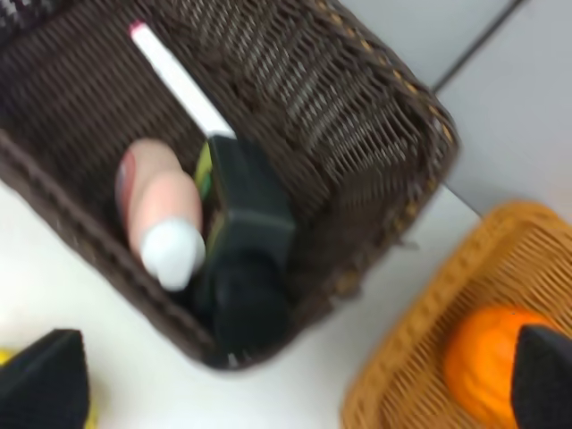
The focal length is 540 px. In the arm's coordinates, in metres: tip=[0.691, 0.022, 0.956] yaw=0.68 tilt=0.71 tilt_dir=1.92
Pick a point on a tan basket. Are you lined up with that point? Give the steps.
Tan basket: at (513, 261)
Spot straight below the gripper: (221, 363)
Offset right in the image ~ 0.194 m
Offset up in the image ~ 0.064 m
Image right, in the arm's axes = (cos(yaw), sin(yaw)) = (cos(0.68), sin(0.68)) = (0.778, 0.629)
Image up, in the arm's axes = (-sin(yaw), cos(yaw)) = (-0.629, 0.778)
Move = offset right * image right + offset up * image up = 0.194 * (0.778, 0.629) + 0.064 * (-0.629, 0.778) = (0.111, 0.172) m
Goal = tip + move = (0.691, 0.022) + (0.111, 0.172) = (0.802, 0.194) m
Distance to move = sqrt(0.111**2 + 0.172**2) = 0.205 m
Lined up (within 0.02 m)? 0.205 >= 0.02, so no
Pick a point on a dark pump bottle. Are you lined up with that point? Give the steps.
Dark pump bottle: at (239, 290)
Spot straight below the gripper: (221, 363)
Offset right in the image ~ 0.004 m
Offset up in the image ~ 0.029 m
Image right, in the arm's axes = (cos(yaw), sin(yaw)) = (cos(0.68), sin(0.68)) = (0.778, 0.629)
Image up, in the arm's axes = (-sin(yaw), cos(yaw)) = (-0.629, 0.778)
Move = offset right * image right + offset up * image up = 0.004 * (0.778, 0.629) + 0.029 * (-0.629, 0.778) = (-0.015, 0.025) m
Goal = tip + move = (0.691, 0.022) + (-0.015, 0.025) = (0.676, 0.047) m
Distance to move = sqrt((-0.015)**2 + 0.025**2) = 0.029 m
Lined up (within 0.02 m)? 0.029 >= 0.02, so no
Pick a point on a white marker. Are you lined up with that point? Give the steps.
White marker: at (172, 71)
Spot straight below the gripper: (221, 363)
Offset right in the image ~ -0.023 m
Offset up in the image ~ 0.187 m
Image right, in the arm's axes = (cos(yaw), sin(yaw)) = (cos(0.68), sin(0.68)) = (0.778, 0.629)
Image up, in the arm's axes = (-sin(yaw), cos(yaw)) = (-0.629, 0.778)
Move = offset right * image right + offset up * image up = -0.023 * (0.778, 0.629) + 0.187 * (-0.629, 0.778) = (-0.136, 0.131) m
Goal = tip + move = (0.691, 0.022) + (-0.136, 0.131) = (0.555, 0.153) m
Distance to move = sqrt((-0.136)**2 + 0.131**2) = 0.189 m
Lined up (within 0.02 m)? 0.189 >= 0.02, so no
